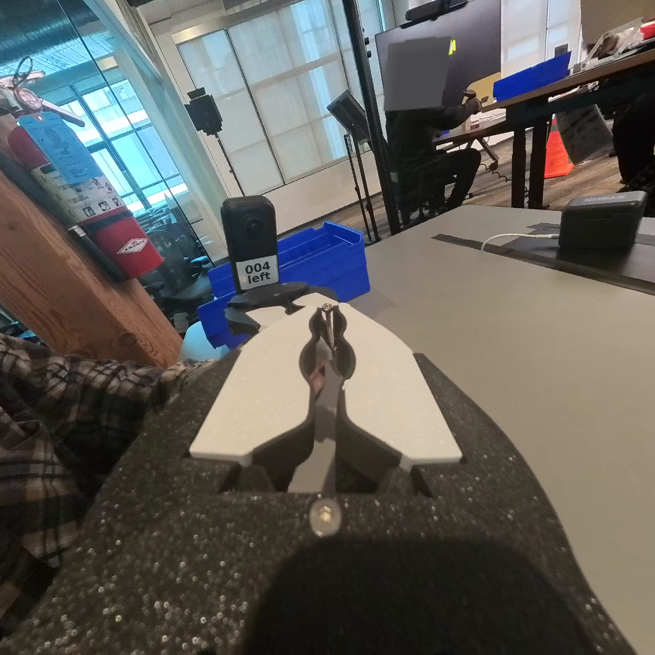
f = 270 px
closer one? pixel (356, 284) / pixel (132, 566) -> pixel (132, 566)
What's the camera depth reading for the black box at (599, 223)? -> ~356 millimeters
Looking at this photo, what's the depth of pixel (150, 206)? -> ~3929 millimeters
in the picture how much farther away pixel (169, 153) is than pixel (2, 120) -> ~3202 millimeters
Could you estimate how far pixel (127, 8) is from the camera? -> ~2801 millimeters
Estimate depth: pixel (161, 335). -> ~738 millimeters
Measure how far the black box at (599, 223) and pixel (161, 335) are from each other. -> ~897 millimeters
